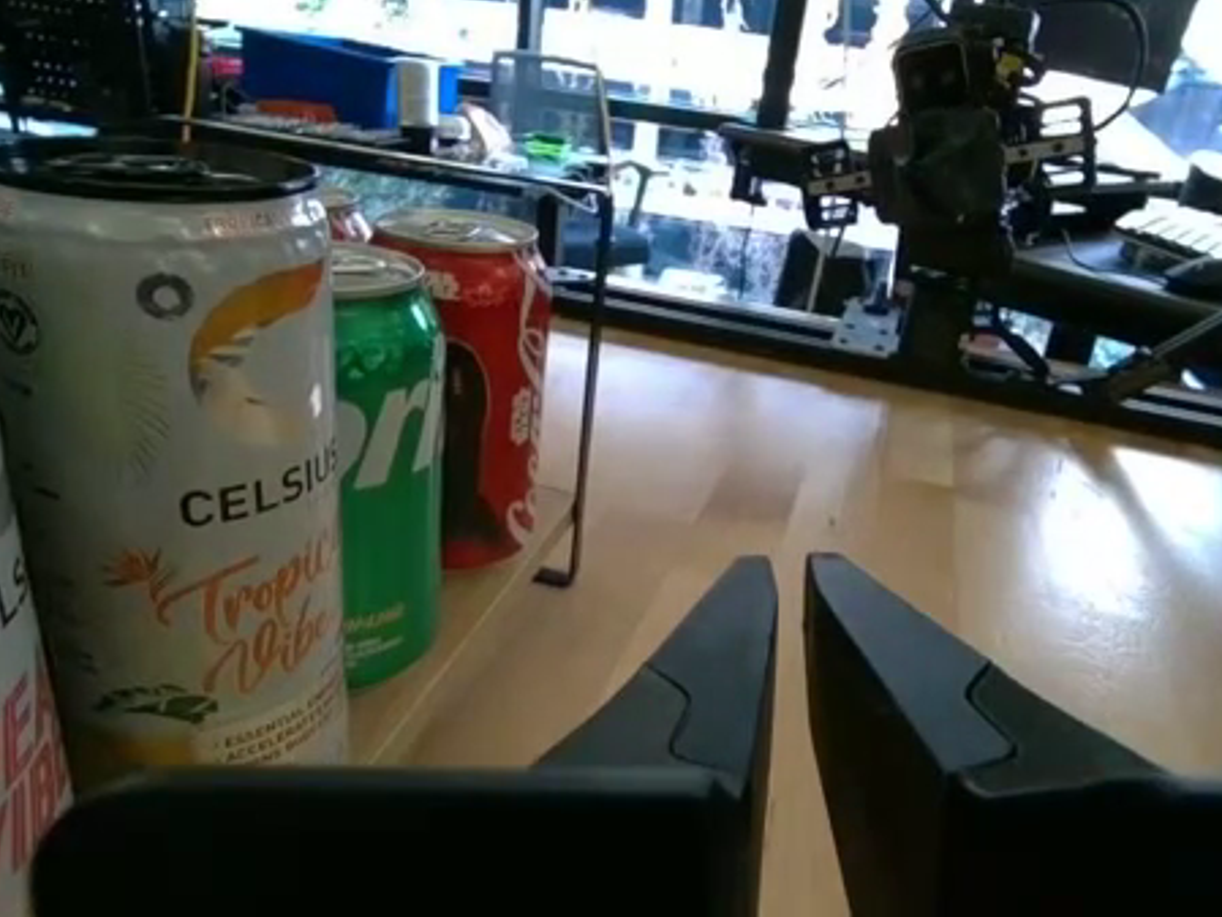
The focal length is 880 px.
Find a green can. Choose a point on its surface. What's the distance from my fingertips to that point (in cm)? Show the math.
Where the fingertips would meet: pixel (781, 591), depth ≈ 11.0 cm
Green can: pixel (385, 317), depth ≈ 21.9 cm
Forward = object depth - fingertip depth = 21.9 - 11.0 = 10.9 cm
Right of the fingertips ≈ -8.8 cm
Down from the fingertips ≈ -4.9 cm
Distance = sqrt(forward^2 + right^2 + down^2) = sqrt(10.9^2 + (-8.8)^2 + (-4.9)^2) = 14.8 cm
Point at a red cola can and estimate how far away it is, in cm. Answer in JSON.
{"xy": [477, 248], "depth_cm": 27.7}
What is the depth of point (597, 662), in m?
0.360
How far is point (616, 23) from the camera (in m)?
3.287
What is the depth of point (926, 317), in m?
0.732
